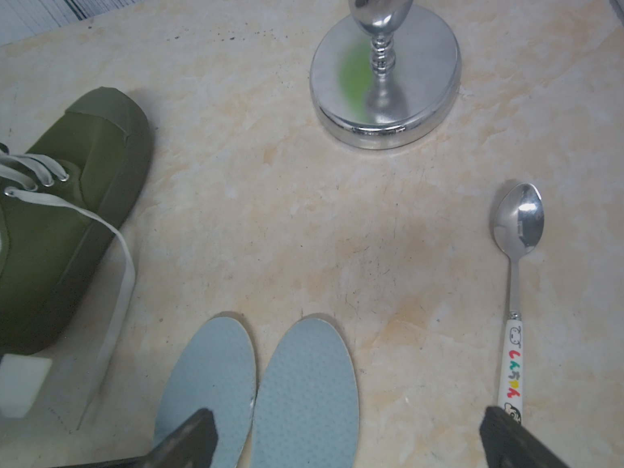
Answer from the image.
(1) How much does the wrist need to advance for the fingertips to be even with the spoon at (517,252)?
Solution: Approximately 13.3 cm.
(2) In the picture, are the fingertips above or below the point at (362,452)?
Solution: Above.
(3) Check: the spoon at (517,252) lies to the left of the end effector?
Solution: No.
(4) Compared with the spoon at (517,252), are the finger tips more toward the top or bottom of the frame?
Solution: Bottom.
